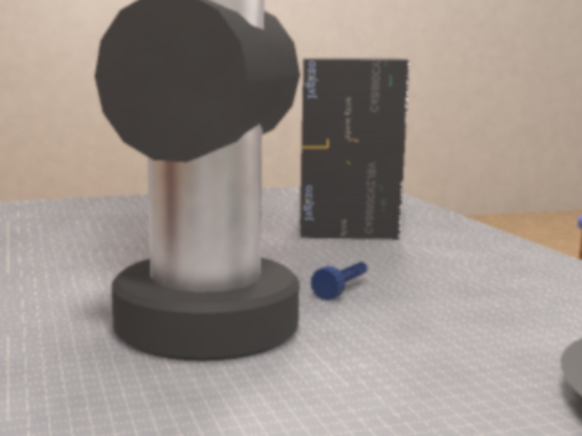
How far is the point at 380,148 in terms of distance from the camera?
70.1 cm

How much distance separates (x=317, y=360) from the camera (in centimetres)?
43.9

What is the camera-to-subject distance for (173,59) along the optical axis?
1.321 feet

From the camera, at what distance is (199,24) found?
1.294 feet

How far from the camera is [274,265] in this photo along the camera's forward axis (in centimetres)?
50.3

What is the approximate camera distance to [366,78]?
68.7 cm

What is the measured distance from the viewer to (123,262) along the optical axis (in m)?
0.626

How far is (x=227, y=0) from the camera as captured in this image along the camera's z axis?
41.2cm
